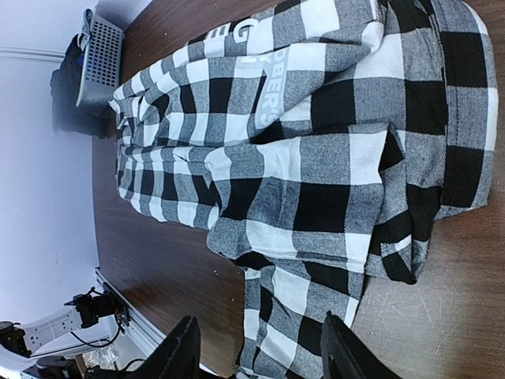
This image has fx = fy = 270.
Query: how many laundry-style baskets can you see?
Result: one
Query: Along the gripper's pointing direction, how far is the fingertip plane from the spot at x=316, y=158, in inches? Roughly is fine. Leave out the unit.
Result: 5
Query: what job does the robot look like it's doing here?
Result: It seems to be handling or folding a piece of fabric laid out on a table.
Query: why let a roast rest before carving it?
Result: Resting helps the meat hold on to its juices when it's cut.
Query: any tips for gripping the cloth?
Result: pinch an edge or raised fold, lift gently
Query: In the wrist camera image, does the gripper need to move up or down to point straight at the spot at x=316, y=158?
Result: up
